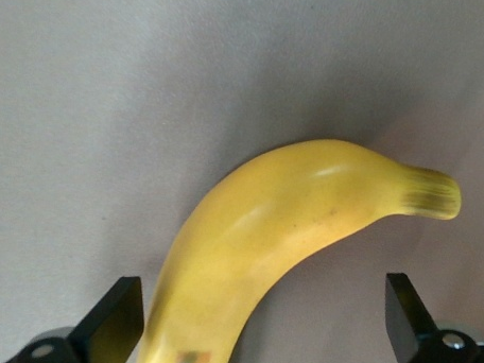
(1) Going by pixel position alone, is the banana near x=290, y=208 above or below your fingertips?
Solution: The banana near x=290, y=208 appears above the fingertips in the shot.
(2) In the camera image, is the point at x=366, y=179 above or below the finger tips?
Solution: In the camera image, the point at x=366, y=179 is above the finger tips.
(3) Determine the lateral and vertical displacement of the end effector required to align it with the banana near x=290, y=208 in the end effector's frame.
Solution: You'd go 1.0 centimetres to the right and 3.8 centimetres up.
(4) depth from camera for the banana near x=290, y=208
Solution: Approximately 13.6 centimetres.
